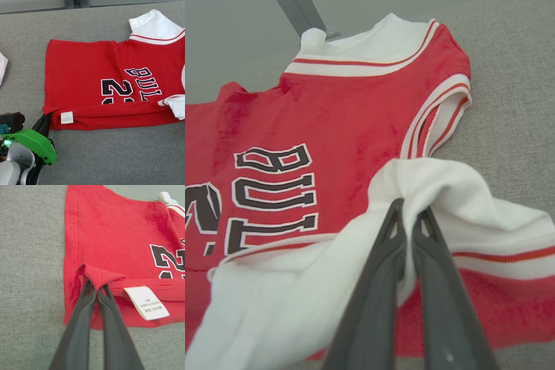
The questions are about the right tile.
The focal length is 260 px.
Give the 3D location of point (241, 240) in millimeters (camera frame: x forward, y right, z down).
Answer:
(179, -84, 37)

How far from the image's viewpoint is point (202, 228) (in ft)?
0.666

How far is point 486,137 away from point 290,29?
608 millimetres

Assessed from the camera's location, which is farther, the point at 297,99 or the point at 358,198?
the point at 297,99

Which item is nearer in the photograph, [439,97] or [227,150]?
[439,97]

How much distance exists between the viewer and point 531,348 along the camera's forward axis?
4.29 inches

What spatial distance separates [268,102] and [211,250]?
136 mm

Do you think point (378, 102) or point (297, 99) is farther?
point (297, 99)

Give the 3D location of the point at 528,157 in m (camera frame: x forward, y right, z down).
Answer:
(0.149, 0.099, -0.017)

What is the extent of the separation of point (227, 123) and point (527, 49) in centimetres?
26.4

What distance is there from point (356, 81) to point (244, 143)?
0.353 ft

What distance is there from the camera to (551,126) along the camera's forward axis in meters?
0.154

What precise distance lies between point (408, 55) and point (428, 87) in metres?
0.055

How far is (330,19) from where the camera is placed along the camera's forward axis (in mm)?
577

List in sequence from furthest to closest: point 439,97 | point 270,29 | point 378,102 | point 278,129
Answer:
point 270,29 → point 278,129 → point 378,102 → point 439,97

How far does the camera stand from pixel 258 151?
0.215 m

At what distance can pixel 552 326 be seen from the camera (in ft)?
0.353

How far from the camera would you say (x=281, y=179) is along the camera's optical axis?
0.199 metres

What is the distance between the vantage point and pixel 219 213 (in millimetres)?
199

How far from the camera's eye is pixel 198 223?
208 mm

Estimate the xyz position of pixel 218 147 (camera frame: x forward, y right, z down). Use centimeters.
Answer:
(23.2, -12.9, -3.2)

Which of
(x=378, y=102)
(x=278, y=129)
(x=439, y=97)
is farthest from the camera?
(x=278, y=129)

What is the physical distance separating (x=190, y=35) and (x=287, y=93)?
23.81 inches
